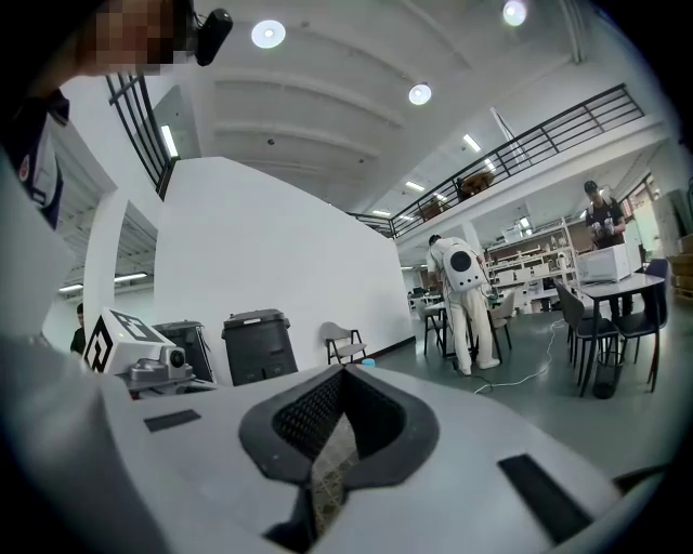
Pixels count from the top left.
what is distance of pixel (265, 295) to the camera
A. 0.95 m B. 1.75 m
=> B. 1.75 m
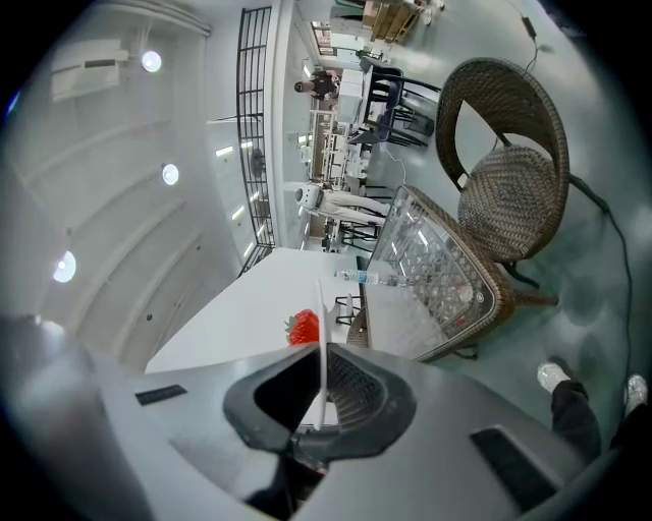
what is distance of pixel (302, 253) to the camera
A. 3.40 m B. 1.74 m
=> A. 3.40 m
